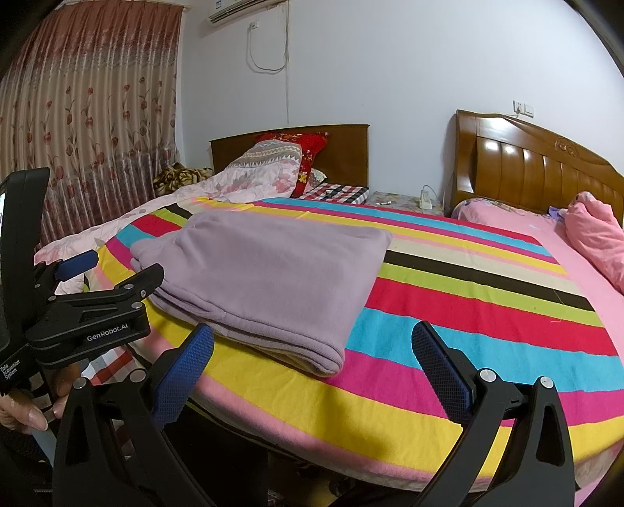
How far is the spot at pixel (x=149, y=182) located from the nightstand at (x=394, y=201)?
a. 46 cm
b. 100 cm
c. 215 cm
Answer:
c
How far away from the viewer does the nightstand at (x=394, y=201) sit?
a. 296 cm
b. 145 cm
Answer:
b
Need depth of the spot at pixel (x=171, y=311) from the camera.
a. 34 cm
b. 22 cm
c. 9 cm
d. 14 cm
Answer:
b
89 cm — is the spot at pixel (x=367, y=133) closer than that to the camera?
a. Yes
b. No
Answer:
b
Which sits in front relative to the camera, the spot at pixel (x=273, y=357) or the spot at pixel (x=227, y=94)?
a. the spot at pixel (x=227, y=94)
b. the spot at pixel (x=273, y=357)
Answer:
b
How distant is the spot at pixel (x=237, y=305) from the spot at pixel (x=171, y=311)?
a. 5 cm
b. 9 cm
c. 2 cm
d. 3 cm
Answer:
b
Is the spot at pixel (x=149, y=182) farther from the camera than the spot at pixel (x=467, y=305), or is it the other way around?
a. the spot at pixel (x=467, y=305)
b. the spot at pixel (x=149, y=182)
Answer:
b
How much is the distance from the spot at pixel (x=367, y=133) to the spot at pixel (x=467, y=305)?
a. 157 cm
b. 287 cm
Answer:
a
